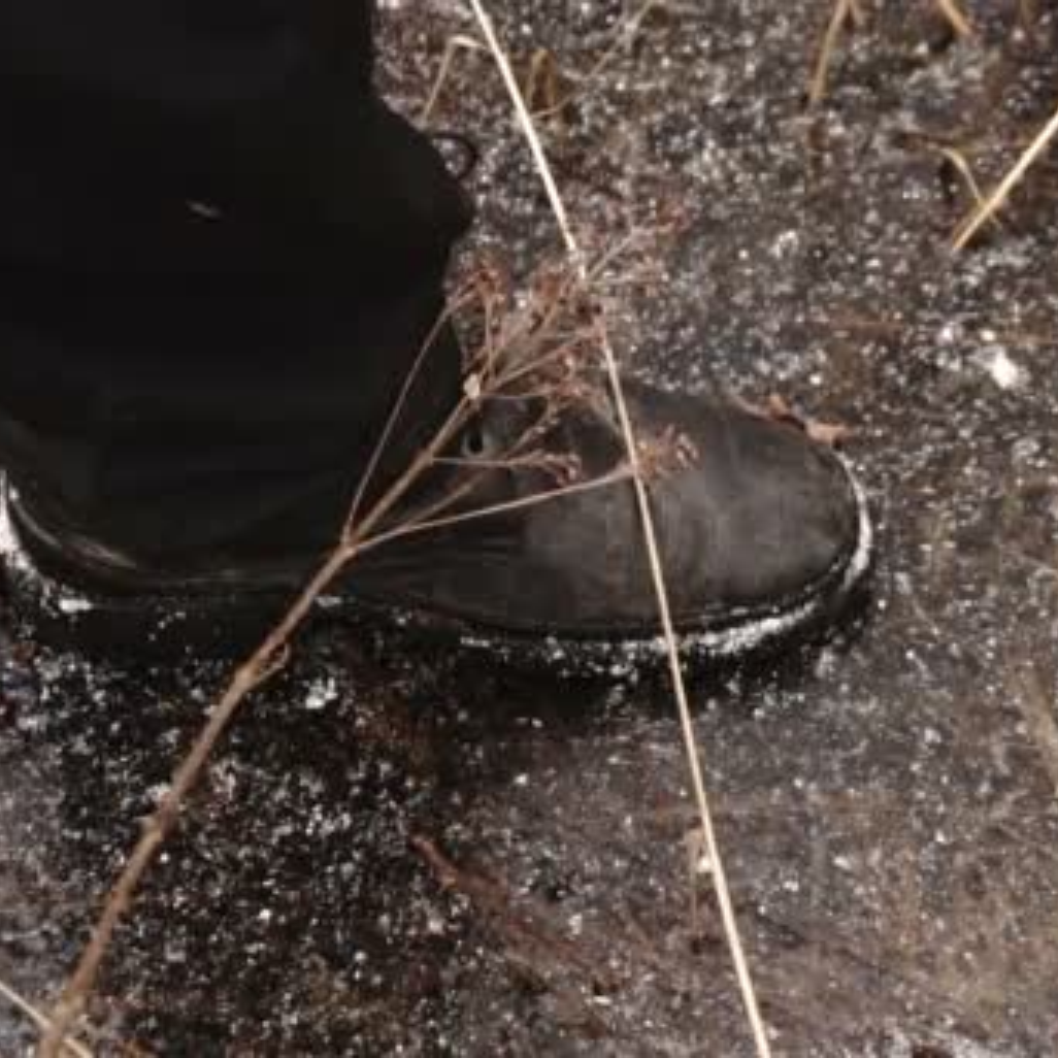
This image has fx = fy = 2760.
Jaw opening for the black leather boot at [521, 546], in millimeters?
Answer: around 90 mm
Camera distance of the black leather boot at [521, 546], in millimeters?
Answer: around 940 mm
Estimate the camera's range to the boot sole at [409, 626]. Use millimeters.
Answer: around 956 mm
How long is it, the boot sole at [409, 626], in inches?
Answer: around 11.0 in
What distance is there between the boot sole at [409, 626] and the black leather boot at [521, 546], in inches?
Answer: around 2.0 in
